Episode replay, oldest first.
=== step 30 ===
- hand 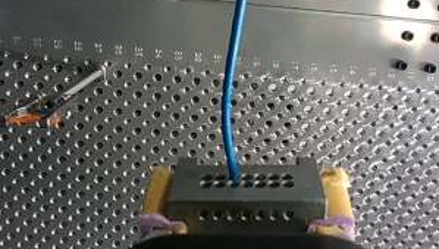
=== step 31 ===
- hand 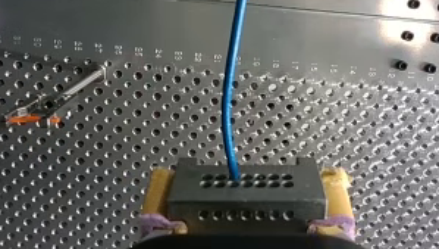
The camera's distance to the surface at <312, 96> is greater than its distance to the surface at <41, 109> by 127 millimeters.
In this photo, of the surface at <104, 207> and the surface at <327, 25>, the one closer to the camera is the surface at <327, 25>.
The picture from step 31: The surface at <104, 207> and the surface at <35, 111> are 210 millimeters apart.
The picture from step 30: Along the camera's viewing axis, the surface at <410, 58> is 440 millimeters out.
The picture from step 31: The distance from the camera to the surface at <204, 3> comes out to 433 millimeters.
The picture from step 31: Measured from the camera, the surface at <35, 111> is 322 millimeters away.
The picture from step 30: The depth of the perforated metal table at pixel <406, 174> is 481 millimeters.
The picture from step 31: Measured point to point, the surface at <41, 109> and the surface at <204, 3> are 188 millimeters apart.
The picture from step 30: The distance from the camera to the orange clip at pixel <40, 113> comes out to 318 millimeters.
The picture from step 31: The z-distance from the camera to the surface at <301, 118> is 466 millimeters.
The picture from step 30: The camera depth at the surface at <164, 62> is 452 millimeters.
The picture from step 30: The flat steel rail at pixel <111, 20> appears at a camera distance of 441 millimeters.
